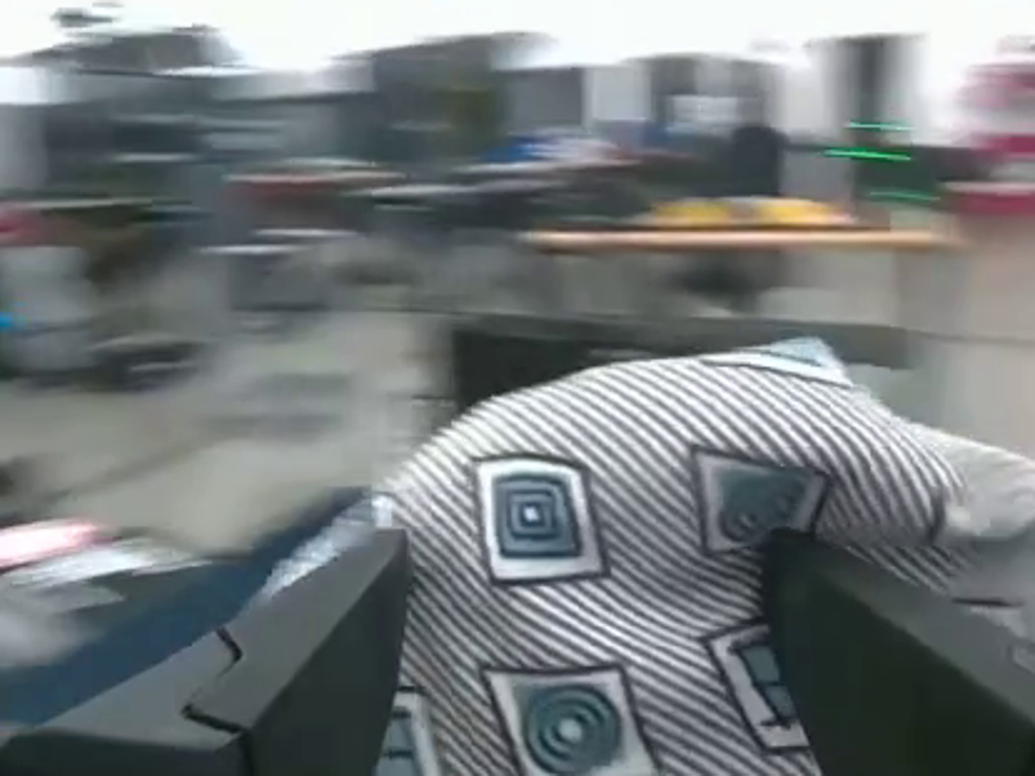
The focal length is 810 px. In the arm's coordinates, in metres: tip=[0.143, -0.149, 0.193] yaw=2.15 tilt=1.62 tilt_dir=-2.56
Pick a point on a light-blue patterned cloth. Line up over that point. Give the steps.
Light-blue patterned cloth: at (607, 620)
Going straight down, the gripper lands at: (604, 559)
Gap right in the picture ≈ 0.000 m
Gap up in the picture ≈ -0.005 m
Picture right, in the arm's axes = (cos(yaw), sin(yaw)) = (cos(2.15), sin(2.15)) = (-0.547, 0.837)
Picture up, in the arm's axes = (-sin(yaw), cos(yaw)) = (-0.837, -0.547)
Move = gap right × picture right + gap up × picture up = 0.000 × (-0.547, 0.837) + (-0.005) × (-0.837, -0.547) = (0.004, 0.003) m
Target = tip + move = (0.143, -0.149) + (0.004, 0.003) = (0.147, -0.146) m
Length of the move = √(0.004² + 0.003²) = 0.005 m
Lined up to begin with (within 0.02 m)? 0.005 < 0.02, so yes
